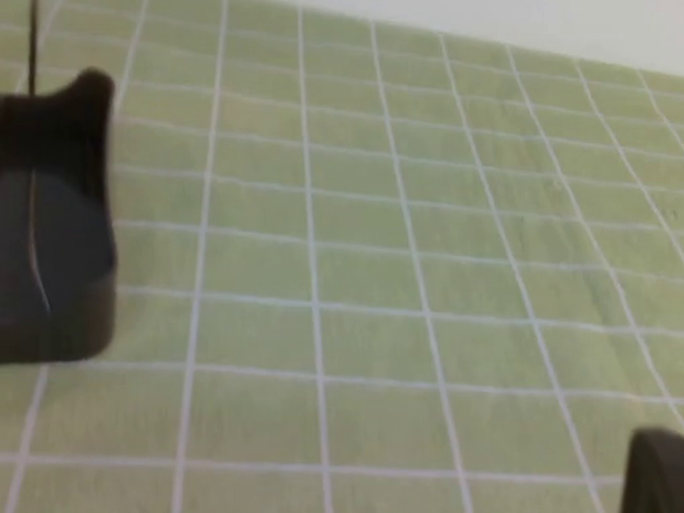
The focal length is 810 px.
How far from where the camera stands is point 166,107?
0.480 meters

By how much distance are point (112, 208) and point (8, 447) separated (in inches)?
5.60

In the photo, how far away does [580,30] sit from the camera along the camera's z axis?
0.647 meters

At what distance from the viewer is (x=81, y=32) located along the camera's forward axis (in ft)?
1.731

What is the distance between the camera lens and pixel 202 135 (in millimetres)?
463

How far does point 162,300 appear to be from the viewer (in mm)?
355

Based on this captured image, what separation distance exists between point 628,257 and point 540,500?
18.7cm

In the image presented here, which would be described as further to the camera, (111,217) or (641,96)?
(641,96)

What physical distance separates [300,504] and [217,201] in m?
0.179

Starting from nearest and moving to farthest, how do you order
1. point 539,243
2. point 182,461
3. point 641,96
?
point 182,461, point 539,243, point 641,96

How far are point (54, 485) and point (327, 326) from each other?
0.432ft

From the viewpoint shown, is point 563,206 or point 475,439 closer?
point 475,439

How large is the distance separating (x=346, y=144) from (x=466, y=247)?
0.105m

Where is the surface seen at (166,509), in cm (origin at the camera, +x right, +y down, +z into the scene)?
(-6.0, 8.6, 28.1)

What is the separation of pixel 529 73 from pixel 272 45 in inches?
7.72

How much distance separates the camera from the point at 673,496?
0.092 m

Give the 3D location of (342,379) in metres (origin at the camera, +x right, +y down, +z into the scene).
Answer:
(0.000, 0.051, 0.341)

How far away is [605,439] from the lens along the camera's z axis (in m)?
0.345

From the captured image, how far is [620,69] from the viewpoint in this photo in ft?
2.166

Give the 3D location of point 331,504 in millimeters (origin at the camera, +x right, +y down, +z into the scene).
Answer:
(-4, 90, 295)

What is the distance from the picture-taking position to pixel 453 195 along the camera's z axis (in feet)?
1.536

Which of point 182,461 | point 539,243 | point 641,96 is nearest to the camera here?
point 182,461

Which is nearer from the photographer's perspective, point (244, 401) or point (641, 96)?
point (244, 401)
